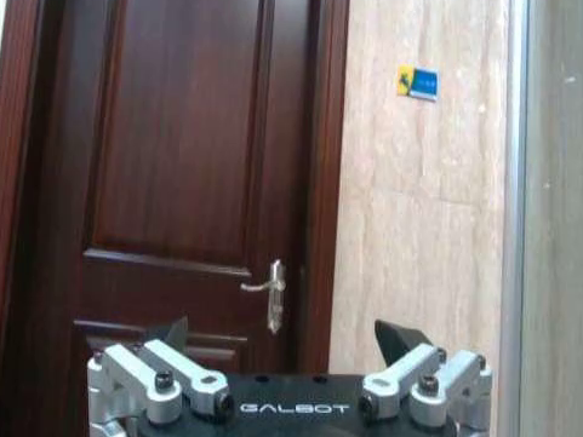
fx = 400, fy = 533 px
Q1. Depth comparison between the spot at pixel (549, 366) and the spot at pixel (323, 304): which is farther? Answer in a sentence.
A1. The spot at pixel (549, 366) is more distant.

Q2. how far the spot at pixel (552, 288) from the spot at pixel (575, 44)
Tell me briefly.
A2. Just about 55.1 centimetres.

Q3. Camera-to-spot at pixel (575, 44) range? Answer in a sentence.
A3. The camera is 120.0 centimetres from the spot at pixel (575, 44).

